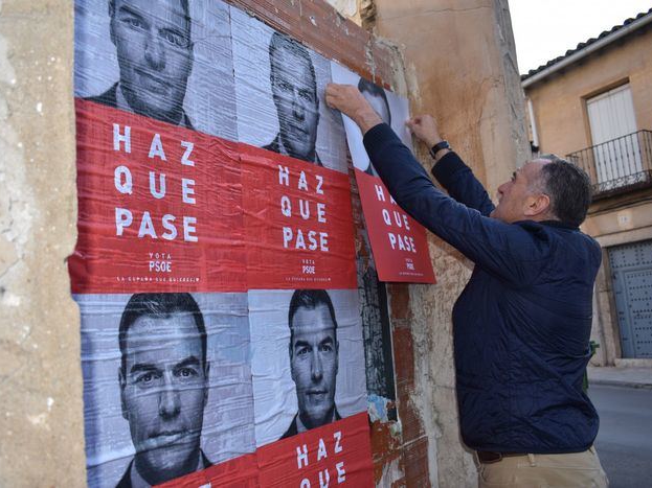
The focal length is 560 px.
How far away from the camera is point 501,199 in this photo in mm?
2193

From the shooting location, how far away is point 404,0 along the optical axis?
3.20 meters

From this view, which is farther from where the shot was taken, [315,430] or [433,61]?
[433,61]

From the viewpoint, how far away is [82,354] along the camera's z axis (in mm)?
1399

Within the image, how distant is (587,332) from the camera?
2.02 m

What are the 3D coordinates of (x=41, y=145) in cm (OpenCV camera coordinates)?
(-57, -20, 110)

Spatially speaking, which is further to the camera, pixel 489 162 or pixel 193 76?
pixel 489 162

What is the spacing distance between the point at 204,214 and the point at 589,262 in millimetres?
1319

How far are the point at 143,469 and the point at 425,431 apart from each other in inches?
66.6

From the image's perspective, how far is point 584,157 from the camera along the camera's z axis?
1289cm

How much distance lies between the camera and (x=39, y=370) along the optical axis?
103cm

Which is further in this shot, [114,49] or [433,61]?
[433,61]

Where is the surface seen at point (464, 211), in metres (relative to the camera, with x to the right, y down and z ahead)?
(0.47, -0.11, 1.90)

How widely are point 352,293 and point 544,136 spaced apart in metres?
12.8

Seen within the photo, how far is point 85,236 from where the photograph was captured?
4.72 ft

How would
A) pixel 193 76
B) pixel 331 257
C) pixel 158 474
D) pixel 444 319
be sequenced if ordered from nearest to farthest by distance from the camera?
pixel 158 474, pixel 193 76, pixel 331 257, pixel 444 319

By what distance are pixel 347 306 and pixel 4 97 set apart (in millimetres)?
1596

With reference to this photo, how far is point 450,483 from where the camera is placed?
2812mm

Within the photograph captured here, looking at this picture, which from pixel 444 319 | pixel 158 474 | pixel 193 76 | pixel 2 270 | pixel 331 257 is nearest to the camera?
pixel 2 270

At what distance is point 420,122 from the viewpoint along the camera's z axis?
9.76 ft

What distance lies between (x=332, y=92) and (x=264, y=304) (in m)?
1.02

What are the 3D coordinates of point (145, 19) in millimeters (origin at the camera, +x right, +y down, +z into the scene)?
(-557, -696, 1714)

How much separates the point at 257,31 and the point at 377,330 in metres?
1.39
